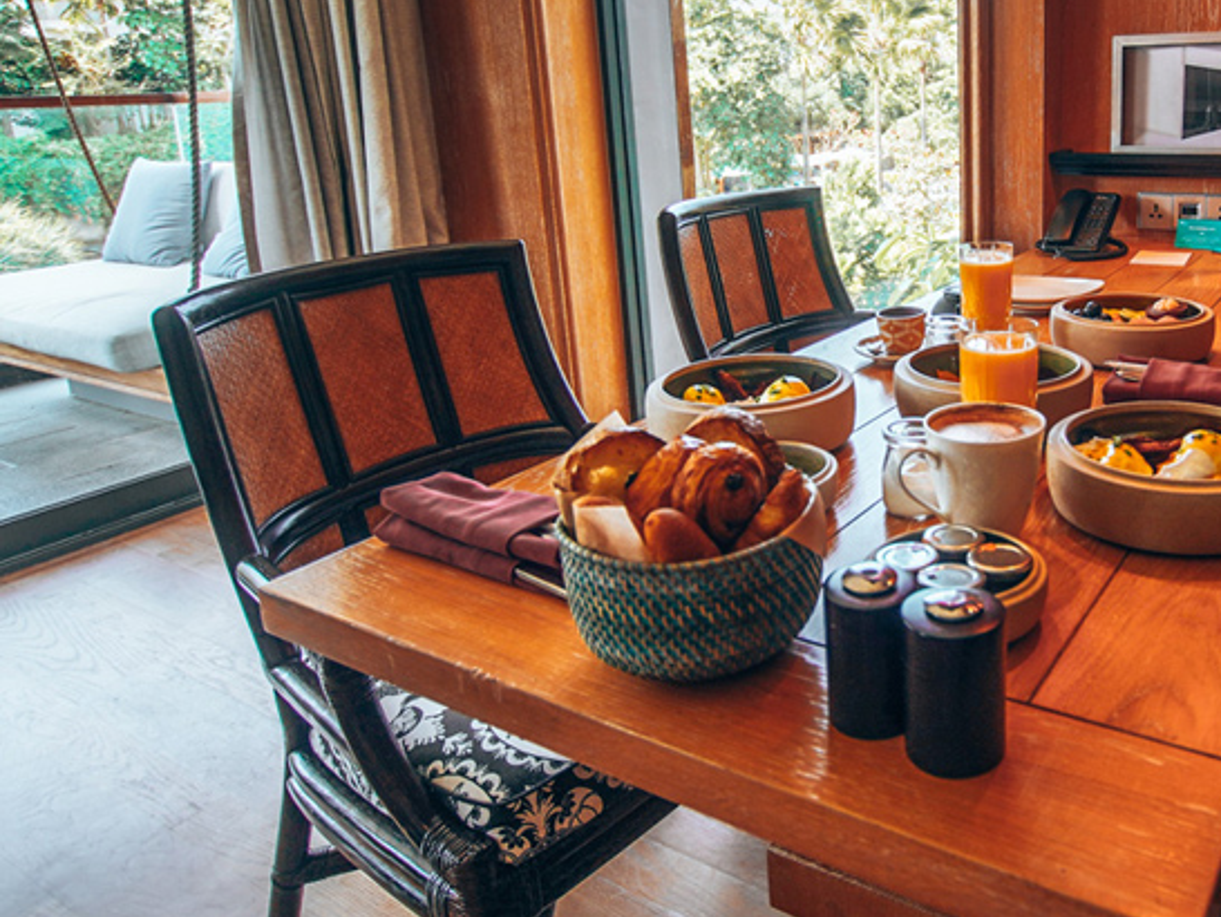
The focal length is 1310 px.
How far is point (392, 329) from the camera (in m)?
1.771
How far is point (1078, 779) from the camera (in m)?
0.927
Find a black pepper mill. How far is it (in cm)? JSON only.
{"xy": [953, 681], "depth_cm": 90.1}
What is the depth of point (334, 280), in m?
1.715
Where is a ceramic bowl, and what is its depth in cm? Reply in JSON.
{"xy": [1177, 499], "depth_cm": 121.3}
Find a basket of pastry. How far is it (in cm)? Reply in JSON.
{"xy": [687, 546], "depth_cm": 99.3}
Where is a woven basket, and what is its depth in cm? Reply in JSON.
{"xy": [689, 607], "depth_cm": 99.2}
